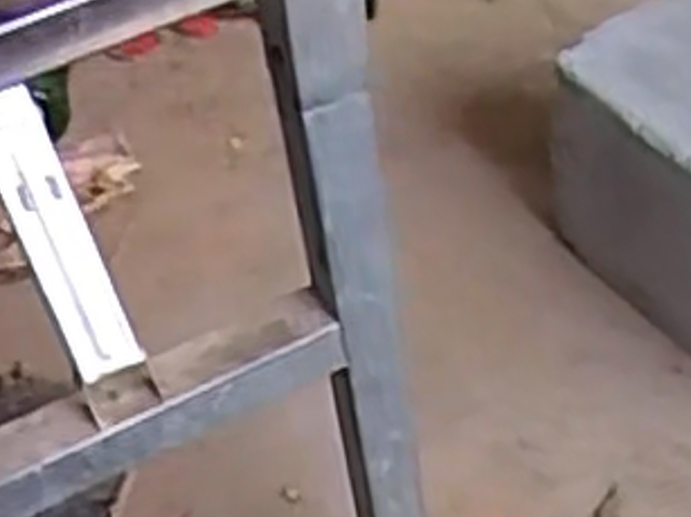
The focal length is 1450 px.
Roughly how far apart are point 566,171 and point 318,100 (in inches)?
20.72

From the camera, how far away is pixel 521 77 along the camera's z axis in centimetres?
134.6

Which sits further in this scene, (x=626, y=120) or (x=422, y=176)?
(x=422, y=176)

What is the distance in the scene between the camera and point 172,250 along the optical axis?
4.067 ft

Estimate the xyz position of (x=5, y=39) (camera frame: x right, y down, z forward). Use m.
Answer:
(-0.117, -0.076, 0.513)

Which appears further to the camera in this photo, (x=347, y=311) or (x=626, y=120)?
(x=626, y=120)

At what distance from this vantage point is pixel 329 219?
25.43 inches

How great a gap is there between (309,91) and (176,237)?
65.8 cm

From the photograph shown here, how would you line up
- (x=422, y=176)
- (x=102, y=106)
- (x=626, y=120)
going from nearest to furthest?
(x=626, y=120) → (x=422, y=176) → (x=102, y=106)

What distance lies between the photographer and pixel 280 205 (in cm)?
122.0

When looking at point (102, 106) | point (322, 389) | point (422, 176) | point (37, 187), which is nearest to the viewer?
point (37, 187)

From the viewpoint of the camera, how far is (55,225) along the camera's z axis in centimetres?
65.7

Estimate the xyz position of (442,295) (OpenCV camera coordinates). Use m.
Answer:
(0.077, 0.030, 1.146)

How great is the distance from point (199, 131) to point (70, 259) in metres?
0.69

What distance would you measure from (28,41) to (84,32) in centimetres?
1.9

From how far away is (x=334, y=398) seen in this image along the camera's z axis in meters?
0.74

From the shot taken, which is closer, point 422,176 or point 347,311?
point 347,311

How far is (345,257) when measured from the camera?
2.180 ft

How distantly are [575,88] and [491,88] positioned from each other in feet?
0.97

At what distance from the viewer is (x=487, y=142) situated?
4.152ft

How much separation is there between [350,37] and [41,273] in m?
0.18

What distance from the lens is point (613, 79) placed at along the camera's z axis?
1.04 metres

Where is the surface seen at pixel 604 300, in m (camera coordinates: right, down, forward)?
(0.204, 0.033, 1.132)
